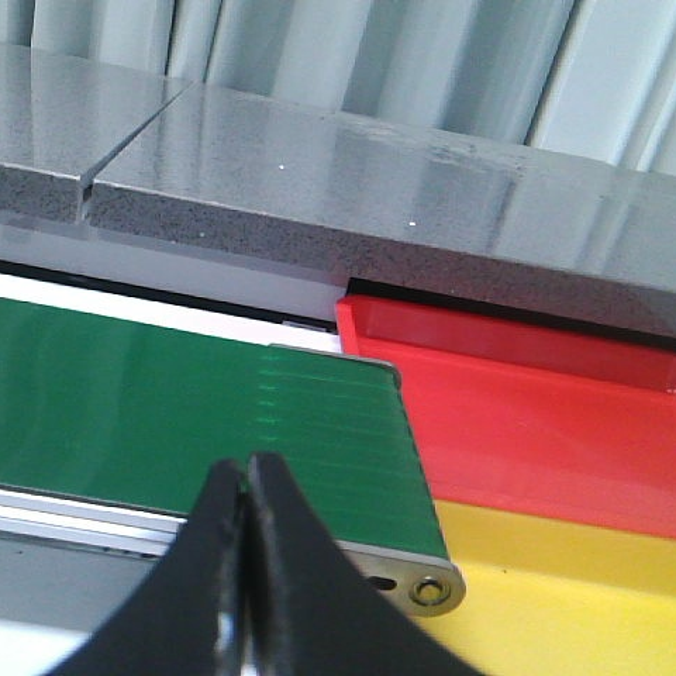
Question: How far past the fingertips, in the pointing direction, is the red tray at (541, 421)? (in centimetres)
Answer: 33.8 centimetres

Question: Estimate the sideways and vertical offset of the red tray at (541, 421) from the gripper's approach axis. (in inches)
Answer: Right 8.4 inches, down 6.7 inches

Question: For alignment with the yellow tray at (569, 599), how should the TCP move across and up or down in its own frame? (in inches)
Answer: Right 6.3 inches, down 7.0 inches

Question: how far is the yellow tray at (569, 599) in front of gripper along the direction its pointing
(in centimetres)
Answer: 17.4 centimetres

